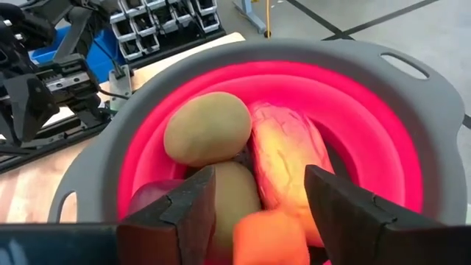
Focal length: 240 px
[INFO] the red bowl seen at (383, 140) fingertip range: 9.3cm
